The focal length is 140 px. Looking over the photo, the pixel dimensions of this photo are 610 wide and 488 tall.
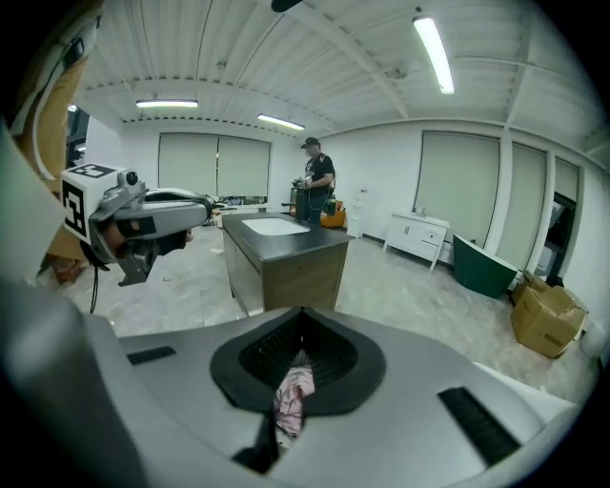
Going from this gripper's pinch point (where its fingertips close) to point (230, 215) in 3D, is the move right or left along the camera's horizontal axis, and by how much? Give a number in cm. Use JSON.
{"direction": "left", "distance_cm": 55.3}

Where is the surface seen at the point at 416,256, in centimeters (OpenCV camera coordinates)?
(227.7, 36.2, 246.4)

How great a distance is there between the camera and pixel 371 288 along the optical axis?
1.53m

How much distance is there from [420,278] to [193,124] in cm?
623.4

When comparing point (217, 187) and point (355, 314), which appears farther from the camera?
point (217, 187)

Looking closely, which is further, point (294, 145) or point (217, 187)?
point (294, 145)

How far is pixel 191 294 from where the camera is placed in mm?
1138

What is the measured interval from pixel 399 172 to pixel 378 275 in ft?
7.65

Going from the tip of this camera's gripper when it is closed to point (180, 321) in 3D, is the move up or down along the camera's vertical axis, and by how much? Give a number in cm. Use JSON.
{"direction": "down", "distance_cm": 59.8}

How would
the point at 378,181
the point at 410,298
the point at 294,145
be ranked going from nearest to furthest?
1. the point at 410,298
2. the point at 378,181
3. the point at 294,145

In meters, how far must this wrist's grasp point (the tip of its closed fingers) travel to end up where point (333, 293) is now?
0.74

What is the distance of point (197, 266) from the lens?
159.3cm

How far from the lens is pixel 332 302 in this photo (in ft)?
2.67

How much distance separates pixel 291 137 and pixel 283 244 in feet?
18.28

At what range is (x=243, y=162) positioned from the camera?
13.795ft

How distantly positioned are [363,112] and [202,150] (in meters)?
4.45

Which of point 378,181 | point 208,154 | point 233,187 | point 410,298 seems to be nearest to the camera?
point 410,298

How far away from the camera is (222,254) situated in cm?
196.7

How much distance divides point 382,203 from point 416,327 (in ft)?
9.02

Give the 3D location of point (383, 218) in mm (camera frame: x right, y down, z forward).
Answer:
(1842, -471, 3079)

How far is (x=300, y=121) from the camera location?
334.0 centimetres

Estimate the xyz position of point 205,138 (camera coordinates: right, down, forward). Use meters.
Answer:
(-2.949, -2.997, 3.269)

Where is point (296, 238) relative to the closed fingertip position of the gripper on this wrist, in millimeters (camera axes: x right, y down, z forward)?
(-25, -54, 516)

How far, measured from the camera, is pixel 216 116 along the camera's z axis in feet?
9.25

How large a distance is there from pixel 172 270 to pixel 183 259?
0.29m

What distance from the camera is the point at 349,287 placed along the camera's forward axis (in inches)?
60.53

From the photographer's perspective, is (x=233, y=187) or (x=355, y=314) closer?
(x=355, y=314)
